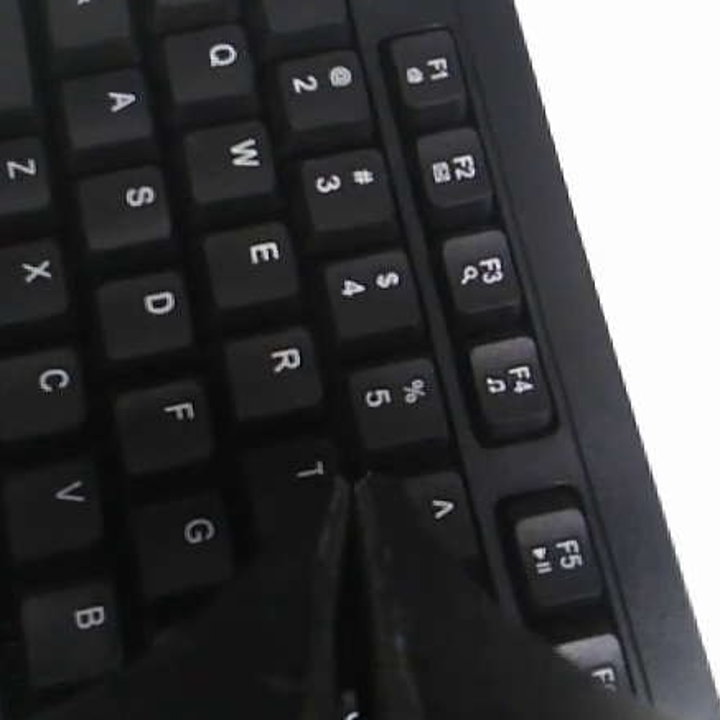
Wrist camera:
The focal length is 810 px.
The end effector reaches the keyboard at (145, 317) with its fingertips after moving 0.033 metres to the left, 0.032 metres up and 0.027 metres forward.
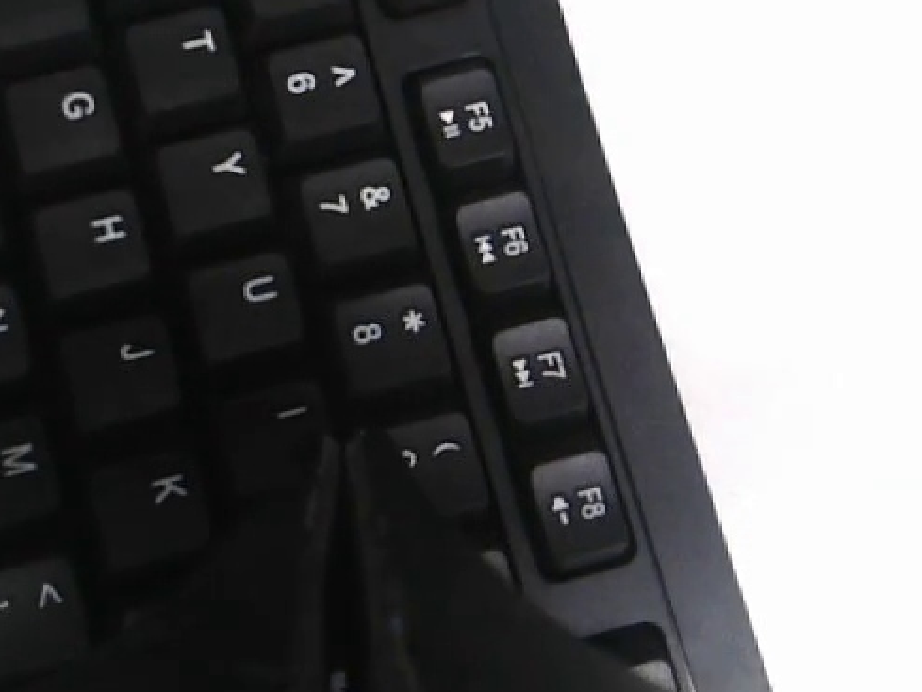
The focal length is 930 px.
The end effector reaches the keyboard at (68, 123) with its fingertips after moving 0.038 metres to the left, 0.049 metres up and 0.033 metres forward.
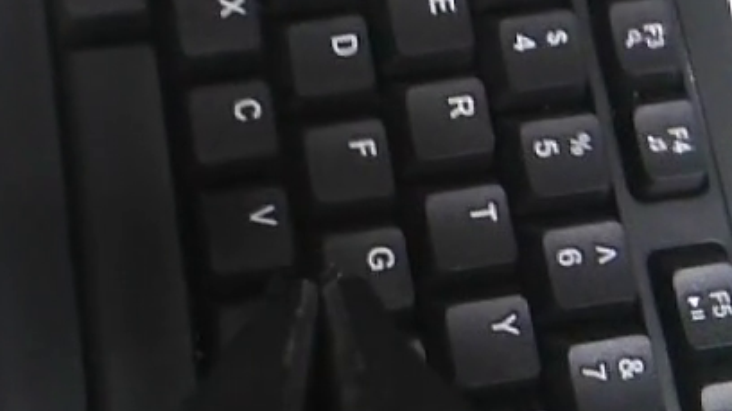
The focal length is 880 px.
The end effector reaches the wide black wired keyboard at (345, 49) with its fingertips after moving 0.006 metres to the right, 0.034 metres up and 0.051 metres forward.
